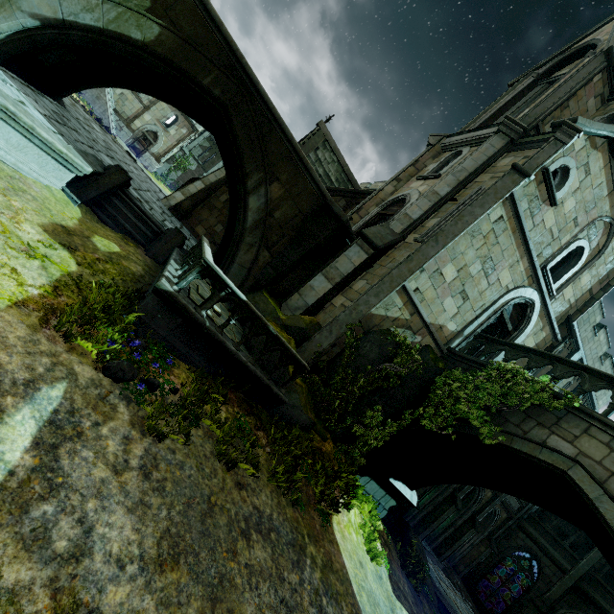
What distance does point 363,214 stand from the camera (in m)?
14.8

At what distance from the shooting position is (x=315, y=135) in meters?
18.5

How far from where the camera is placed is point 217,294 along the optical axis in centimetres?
647

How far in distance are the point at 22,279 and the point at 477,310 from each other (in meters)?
12.1

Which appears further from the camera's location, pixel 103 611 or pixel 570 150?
pixel 570 150

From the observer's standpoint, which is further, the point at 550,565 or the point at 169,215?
the point at 550,565

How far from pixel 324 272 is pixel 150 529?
8.67 m

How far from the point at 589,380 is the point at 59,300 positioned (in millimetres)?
11884

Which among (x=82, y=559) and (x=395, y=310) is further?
(x=395, y=310)

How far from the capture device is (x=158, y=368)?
18.5 ft

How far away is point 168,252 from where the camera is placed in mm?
9438

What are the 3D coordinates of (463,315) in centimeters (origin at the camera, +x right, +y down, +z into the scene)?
(556, 29, 1088)

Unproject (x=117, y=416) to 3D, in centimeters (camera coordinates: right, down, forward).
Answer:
(-258, 150, 418)

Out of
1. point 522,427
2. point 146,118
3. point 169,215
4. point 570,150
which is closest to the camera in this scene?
point 522,427

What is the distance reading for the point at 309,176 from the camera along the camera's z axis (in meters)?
10.0

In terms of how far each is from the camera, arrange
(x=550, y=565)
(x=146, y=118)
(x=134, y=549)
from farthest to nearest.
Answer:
(x=146, y=118) → (x=550, y=565) → (x=134, y=549)

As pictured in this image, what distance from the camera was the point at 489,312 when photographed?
1114 cm

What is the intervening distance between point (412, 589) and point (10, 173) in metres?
16.1

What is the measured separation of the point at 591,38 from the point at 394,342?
17375 millimetres

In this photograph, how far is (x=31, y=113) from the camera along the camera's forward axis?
661 centimetres

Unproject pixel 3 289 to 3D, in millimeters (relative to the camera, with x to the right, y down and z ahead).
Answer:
(-3968, -232, 4012)

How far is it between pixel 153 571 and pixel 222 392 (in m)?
3.50

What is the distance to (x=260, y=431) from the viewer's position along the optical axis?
22.8 ft
